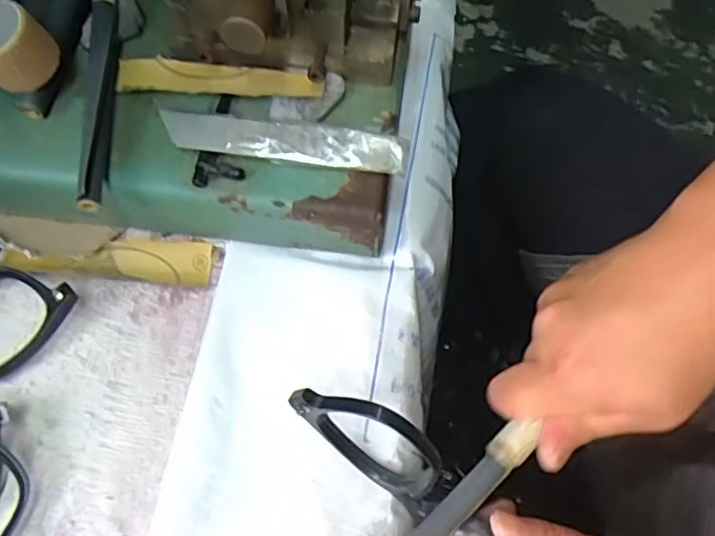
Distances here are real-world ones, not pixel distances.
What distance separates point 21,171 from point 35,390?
0.328ft

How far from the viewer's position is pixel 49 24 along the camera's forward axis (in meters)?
0.301

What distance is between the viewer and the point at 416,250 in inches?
12.53

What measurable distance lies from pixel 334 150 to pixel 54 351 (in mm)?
159

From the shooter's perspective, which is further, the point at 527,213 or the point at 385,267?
the point at 527,213

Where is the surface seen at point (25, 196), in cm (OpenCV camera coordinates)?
(-15.9, -3.4, 29.8)

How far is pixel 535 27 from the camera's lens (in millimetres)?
1404

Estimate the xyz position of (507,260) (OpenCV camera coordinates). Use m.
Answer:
(0.121, -0.006, 0.503)

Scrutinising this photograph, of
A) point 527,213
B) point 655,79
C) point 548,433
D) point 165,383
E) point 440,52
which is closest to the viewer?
point 548,433

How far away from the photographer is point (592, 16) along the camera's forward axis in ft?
4.657

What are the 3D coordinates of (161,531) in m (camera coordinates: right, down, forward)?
(-0.077, 0.104, 0.246)

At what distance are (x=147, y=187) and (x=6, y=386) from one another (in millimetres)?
109

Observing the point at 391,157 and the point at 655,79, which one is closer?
the point at 391,157

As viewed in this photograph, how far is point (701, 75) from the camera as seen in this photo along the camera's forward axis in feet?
4.443

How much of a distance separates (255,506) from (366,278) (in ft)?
0.374

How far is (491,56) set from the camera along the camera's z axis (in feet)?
4.491

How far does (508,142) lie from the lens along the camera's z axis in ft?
1.465

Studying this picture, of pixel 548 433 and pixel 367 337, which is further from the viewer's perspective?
pixel 367 337

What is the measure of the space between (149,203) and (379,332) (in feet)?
0.401

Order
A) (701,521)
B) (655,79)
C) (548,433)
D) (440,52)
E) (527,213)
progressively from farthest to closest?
(655,79) > (527,213) > (440,52) > (701,521) > (548,433)

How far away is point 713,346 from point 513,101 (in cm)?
27.8

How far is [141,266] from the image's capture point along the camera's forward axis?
30.8 centimetres

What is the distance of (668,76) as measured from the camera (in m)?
1.345
